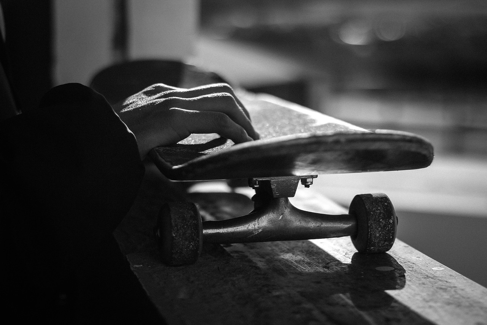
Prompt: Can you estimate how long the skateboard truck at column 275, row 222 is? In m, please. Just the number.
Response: 0.207

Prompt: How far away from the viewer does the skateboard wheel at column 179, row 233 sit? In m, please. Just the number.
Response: 0.560

